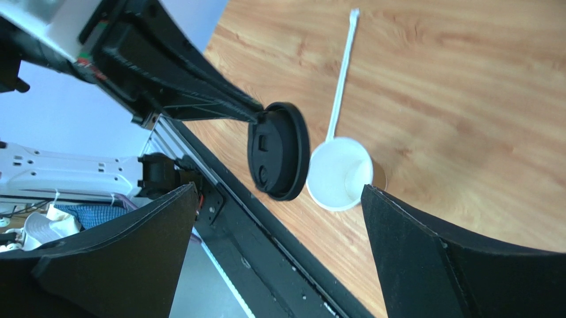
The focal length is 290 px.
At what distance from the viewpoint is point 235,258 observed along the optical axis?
54.0 cm

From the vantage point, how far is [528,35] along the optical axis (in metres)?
0.324

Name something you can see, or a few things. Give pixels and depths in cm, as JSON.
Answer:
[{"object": "lid", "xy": [279, 151], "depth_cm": 23.8}]

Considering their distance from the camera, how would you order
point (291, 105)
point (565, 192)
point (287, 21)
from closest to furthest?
point (291, 105) → point (565, 192) → point (287, 21)

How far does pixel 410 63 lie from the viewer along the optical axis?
404 millimetres

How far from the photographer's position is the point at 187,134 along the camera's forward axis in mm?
738

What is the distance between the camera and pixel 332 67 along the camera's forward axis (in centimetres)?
48.8

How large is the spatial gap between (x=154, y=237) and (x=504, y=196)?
1.181 ft

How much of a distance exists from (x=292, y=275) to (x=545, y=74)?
1.368 ft

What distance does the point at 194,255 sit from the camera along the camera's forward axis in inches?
24.34

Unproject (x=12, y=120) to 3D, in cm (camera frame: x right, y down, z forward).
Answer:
(-61.1, -8.6, 64.7)

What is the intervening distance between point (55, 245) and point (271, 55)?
0.569m

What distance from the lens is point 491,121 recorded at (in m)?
0.330

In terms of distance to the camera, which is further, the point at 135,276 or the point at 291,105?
the point at 291,105

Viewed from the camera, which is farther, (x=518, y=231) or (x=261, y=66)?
(x=261, y=66)

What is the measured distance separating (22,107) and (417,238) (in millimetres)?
849

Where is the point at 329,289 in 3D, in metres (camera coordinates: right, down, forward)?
(0.075, 0.197, 0.426)

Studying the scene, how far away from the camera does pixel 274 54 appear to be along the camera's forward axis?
58.4 centimetres
